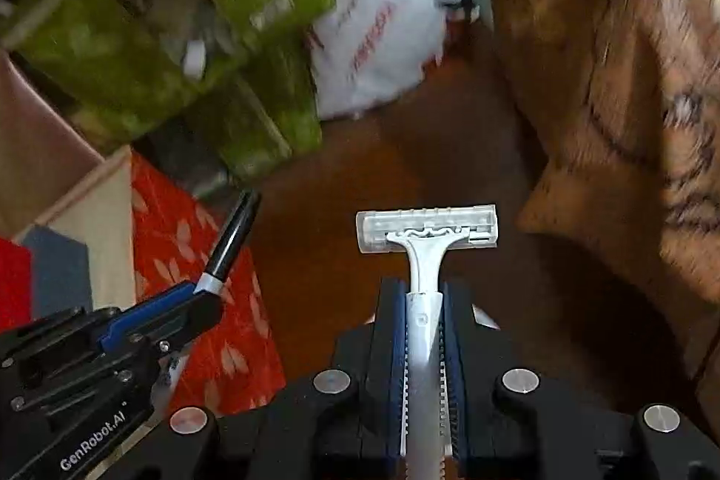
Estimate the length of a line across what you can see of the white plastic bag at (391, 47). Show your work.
Real size ~ 26.1 cm
Endpoints: (312, 31), (441, 57)
Size in pixels = sqrt((441 - 312)**2 + (57 - 31)**2) = 132 px
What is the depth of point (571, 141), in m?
0.31
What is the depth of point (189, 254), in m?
0.58
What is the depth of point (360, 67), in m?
0.84
